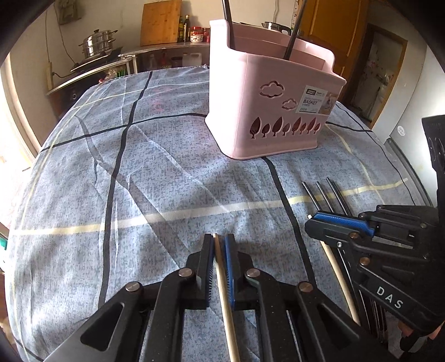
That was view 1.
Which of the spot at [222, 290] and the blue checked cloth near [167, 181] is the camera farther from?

Of the spot at [222, 290] and the blue checked cloth near [167, 181], the more distant from the viewpoint is the blue checked cloth near [167, 181].

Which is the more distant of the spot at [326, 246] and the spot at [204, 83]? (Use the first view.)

Between the spot at [326, 246] and the spot at [204, 83], the one lying at greater depth is the spot at [204, 83].

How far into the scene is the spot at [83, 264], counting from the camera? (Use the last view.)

The spot at [83, 264] has a depth from the camera of 10 cm.

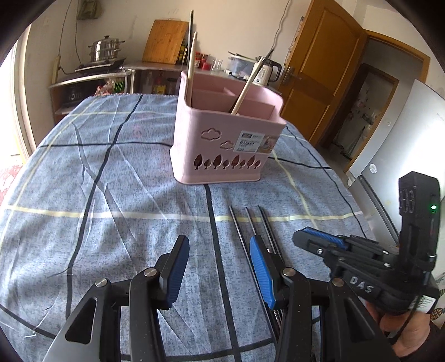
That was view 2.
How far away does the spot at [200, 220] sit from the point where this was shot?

The distance between the lens and the spot at [200, 220] is 20 cm.

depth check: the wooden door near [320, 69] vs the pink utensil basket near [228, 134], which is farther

Between the wooden door near [320, 69] and the pink utensil basket near [228, 134], the greater distance from the camera belongs to the wooden door.

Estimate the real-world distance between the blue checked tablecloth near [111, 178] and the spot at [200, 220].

The distance of the blue checked tablecloth near [111, 178] from the spot at [200, 220] is about 14 cm.

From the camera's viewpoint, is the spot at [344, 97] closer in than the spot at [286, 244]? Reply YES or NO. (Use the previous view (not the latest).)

NO.

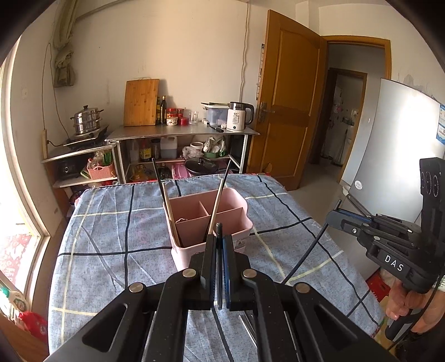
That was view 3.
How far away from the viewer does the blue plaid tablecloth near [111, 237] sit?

The blue plaid tablecloth near [111, 237] is at a depth of 37 cm.

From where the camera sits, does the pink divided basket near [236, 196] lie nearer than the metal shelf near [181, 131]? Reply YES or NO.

YES.

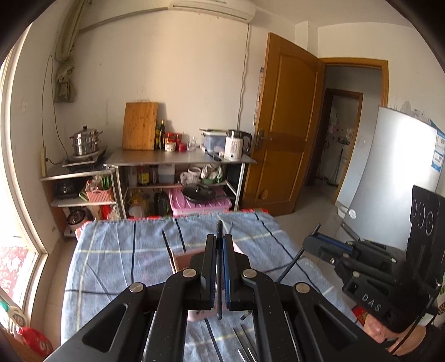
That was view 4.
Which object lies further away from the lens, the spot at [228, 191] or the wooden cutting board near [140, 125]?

Comparing the spot at [228, 191] with the wooden cutting board near [140, 125], the object at greater depth is the spot at [228, 191].

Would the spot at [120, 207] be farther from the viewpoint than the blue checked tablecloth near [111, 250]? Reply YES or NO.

YES.

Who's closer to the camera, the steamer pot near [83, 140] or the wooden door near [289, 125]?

Depth-wise, of the steamer pot near [83, 140] and the wooden door near [289, 125], the nearer is the steamer pot.

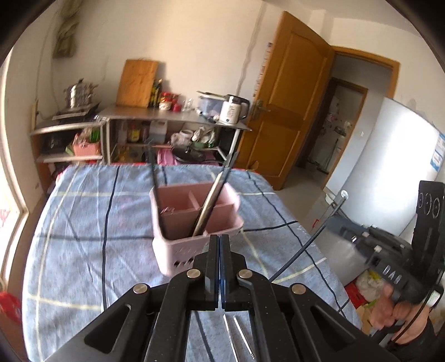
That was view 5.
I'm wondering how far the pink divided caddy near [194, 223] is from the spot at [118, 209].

distance from the spot at [118, 209] to the pink divided caddy near [194, 223] is roughly 22 cm

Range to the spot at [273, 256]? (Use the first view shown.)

The spot at [273, 256] appears at a camera distance of 12 cm.

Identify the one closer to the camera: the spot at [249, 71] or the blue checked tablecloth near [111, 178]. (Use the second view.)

Out of the spot at [249, 71] and the blue checked tablecloth near [111, 178], closest to the camera is the blue checked tablecloth near [111, 178].

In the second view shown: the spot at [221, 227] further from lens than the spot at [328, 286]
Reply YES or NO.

YES.

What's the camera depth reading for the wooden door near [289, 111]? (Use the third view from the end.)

In camera coordinates, the wooden door near [289, 111] has a depth of 141 cm.

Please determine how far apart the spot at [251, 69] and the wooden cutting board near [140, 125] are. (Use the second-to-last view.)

The vector from the spot at [251, 69] to the wooden cutting board near [140, 125] has a length of 124 cm.

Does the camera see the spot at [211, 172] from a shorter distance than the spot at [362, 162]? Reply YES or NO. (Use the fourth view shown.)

YES.

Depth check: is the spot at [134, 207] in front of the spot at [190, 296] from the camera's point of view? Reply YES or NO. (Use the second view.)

NO.

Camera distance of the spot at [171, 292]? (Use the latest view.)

The depth of the spot at [171, 292] is 7 cm.

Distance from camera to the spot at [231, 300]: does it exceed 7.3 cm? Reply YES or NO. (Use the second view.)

YES.

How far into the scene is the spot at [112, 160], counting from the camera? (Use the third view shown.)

The photo places the spot at [112, 160] at a depth of 110 cm.

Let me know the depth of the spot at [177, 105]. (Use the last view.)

The depth of the spot at [177, 105] is 131 cm.

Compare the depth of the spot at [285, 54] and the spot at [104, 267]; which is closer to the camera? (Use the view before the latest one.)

Between the spot at [285, 54] and the spot at [104, 267], the one closer to the camera is the spot at [104, 267].

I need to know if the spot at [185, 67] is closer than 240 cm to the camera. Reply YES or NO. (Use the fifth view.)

YES.

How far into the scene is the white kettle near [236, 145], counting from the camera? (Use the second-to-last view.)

The camera is separated from the white kettle near [236, 145] by 129 cm.

